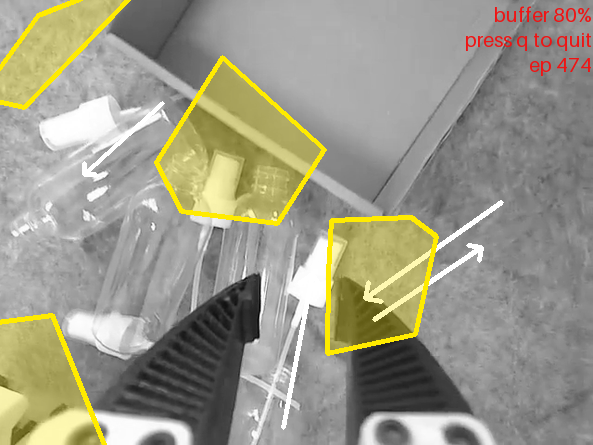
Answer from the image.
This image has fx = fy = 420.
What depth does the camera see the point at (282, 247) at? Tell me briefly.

Looks like 0.260 meters.

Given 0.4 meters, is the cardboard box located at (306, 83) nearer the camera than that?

yes

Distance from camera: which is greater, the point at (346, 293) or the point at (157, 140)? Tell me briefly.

The more distant is the point at (157, 140).

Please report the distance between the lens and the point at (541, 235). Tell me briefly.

It's about 0.261 meters away.

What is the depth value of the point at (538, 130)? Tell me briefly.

Approximately 0.261 meters.

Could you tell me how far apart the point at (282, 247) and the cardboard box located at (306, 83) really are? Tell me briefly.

My estimate is 0.103 meters.

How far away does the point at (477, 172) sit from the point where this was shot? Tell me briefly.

0.261 meters or so.

